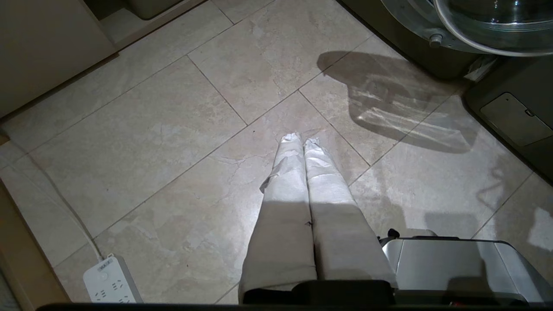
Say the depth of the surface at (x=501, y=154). I'd say 0.891 m.
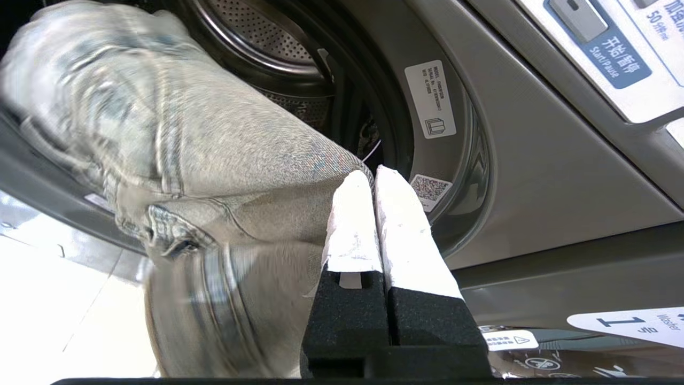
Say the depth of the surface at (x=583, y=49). I'd say 0.149 m.
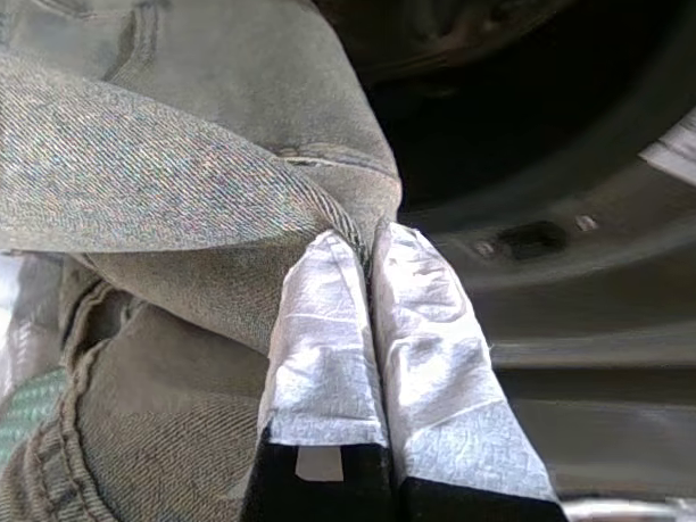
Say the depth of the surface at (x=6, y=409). I'd say 0.737 m.
